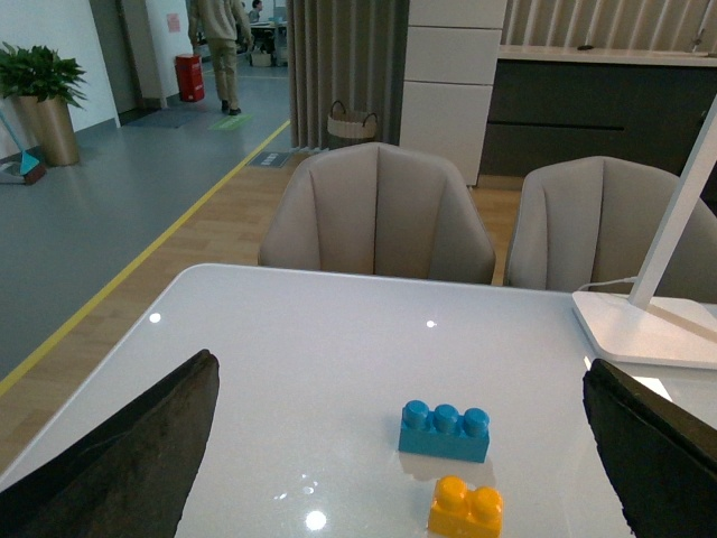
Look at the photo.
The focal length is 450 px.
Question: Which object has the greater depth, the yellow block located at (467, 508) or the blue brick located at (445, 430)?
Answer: That would be the blue brick.

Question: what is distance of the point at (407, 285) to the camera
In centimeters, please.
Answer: The camera is 84.5 centimeters from the point at (407, 285).

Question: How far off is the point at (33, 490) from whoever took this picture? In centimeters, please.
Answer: Somewhere near 6.1 centimeters.

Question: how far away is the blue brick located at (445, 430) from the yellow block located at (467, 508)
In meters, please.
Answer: That's roughly 0.088 meters.

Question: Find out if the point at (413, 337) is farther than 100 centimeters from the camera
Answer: No

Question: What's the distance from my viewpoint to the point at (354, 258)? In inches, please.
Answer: Estimated at 37.7 inches.

